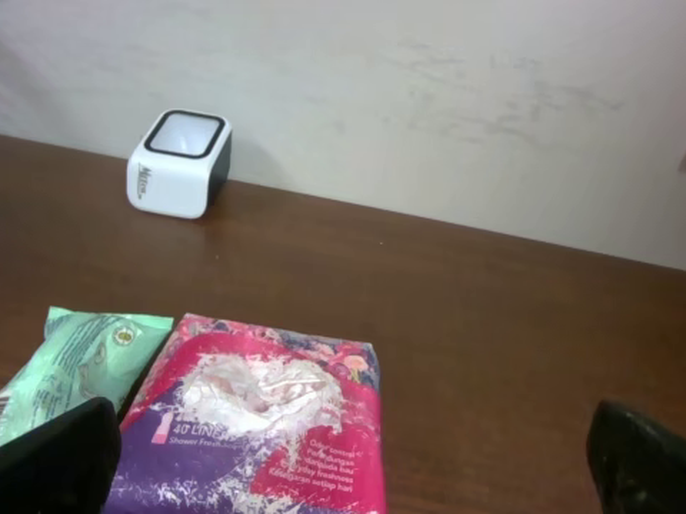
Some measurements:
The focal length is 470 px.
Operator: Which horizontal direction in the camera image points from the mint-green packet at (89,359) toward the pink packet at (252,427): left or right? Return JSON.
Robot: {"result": "right"}
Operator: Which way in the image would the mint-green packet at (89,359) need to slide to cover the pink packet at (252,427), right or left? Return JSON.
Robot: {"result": "right"}
